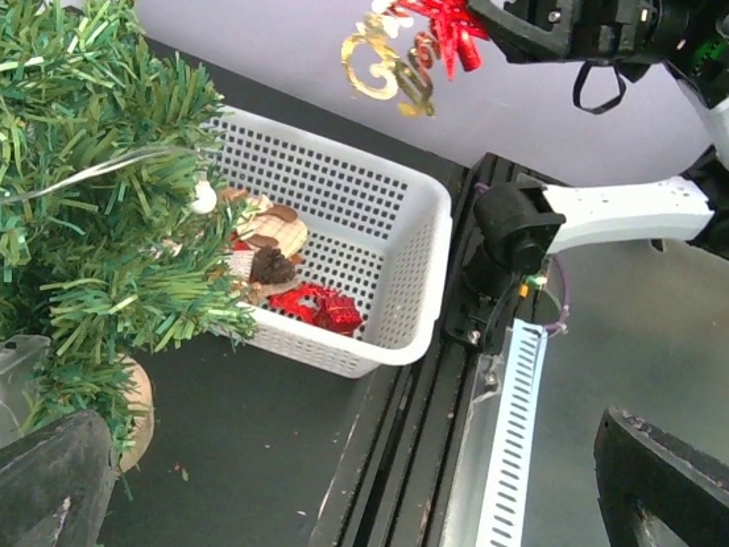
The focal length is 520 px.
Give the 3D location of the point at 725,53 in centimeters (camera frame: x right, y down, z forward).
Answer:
(27.1, -16.5, 38.7)

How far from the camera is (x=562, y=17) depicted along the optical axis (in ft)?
1.083

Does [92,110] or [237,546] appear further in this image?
[237,546]

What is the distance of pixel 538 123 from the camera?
81.4cm

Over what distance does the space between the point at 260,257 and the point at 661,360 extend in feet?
1.663

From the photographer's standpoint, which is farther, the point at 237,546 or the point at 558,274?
the point at 558,274

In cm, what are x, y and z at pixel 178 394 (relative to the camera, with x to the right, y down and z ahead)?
(-16.7, 10.9, 46.2)

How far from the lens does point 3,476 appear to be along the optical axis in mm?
67

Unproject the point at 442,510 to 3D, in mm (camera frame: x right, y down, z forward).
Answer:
(68, 209, 460)

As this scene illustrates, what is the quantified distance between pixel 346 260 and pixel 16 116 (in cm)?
46.0

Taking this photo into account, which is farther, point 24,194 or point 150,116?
point 150,116

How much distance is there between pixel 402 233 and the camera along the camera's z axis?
0.623 meters

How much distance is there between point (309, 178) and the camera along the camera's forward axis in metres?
0.613

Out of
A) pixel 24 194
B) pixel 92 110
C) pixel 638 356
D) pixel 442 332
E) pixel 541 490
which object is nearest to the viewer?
pixel 24 194

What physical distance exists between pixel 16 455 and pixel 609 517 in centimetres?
9.6

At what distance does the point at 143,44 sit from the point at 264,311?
233mm

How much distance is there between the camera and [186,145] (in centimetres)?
23.7

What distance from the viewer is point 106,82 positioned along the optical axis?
224 mm

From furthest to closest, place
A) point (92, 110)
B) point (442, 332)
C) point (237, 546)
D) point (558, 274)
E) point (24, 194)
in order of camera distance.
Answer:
point (558, 274) > point (442, 332) > point (237, 546) > point (92, 110) > point (24, 194)

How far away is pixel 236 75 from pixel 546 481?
0.734 m

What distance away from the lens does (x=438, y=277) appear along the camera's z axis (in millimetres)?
494

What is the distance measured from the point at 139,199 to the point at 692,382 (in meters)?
0.680

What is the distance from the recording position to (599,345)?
0.640 m
